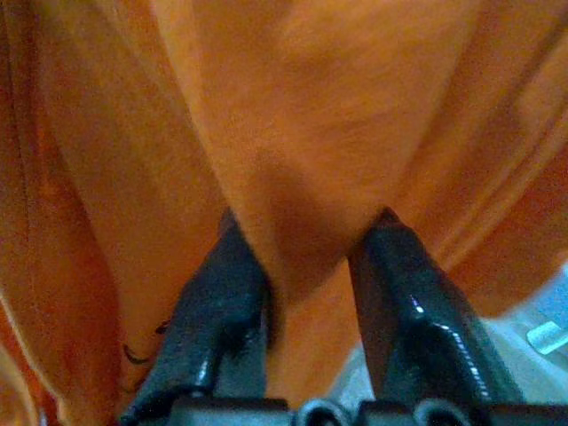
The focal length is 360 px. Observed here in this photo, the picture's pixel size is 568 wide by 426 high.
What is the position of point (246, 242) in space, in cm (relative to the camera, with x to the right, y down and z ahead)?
(-0.7, 0.6, 6.5)

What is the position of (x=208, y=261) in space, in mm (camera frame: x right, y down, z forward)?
(-13, 9, 63)

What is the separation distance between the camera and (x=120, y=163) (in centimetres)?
9.5

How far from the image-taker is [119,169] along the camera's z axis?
96 mm

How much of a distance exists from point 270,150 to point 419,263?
0.112 feet

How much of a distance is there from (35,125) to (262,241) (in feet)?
0.24

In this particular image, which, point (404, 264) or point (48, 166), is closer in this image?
point (404, 264)

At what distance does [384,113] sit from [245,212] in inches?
1.29

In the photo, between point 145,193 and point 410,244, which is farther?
point 145,193

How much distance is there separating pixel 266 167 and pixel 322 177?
11 mm

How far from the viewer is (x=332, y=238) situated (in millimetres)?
74

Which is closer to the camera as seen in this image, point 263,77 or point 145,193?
point 263,77

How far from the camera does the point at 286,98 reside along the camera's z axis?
0.217 ft

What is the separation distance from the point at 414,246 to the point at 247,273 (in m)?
0.03

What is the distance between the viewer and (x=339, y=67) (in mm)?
66

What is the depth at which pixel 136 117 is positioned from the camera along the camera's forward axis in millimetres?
85

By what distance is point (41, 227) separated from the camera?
0.11 m

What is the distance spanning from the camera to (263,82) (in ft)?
0.21

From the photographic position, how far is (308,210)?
2.77 inches

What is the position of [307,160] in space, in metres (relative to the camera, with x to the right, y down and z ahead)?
(0.005, -0.009, 0.068)
